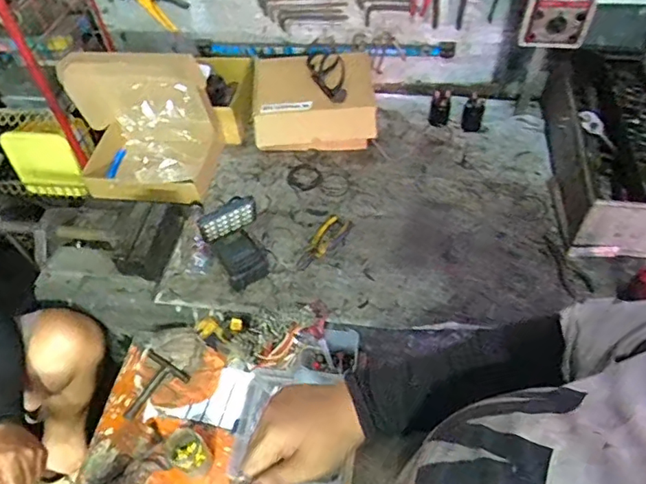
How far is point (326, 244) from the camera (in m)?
1.096
